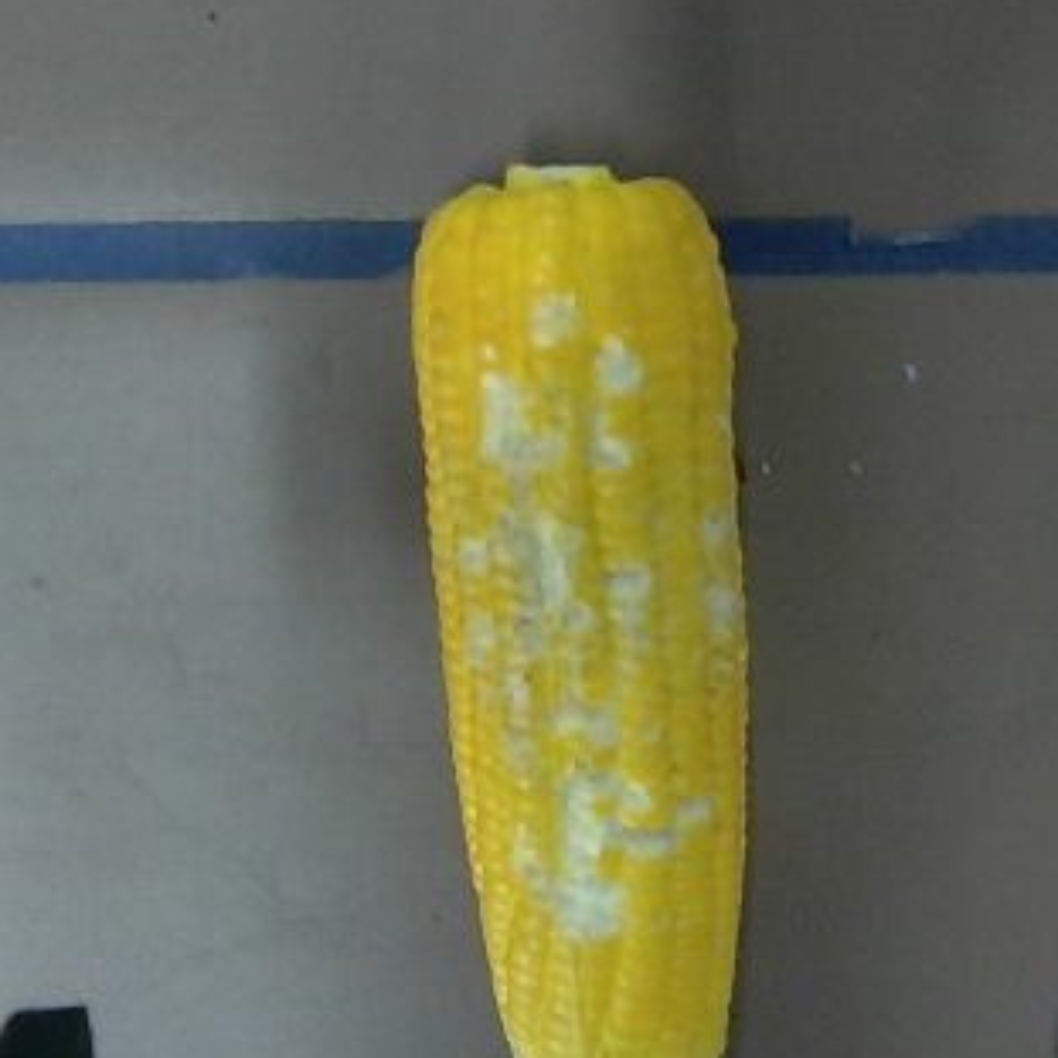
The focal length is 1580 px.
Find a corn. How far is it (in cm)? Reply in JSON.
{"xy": [573, 331], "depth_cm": 23.1}
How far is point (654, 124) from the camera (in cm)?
27.3
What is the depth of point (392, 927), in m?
0.297
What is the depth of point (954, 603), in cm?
28.9
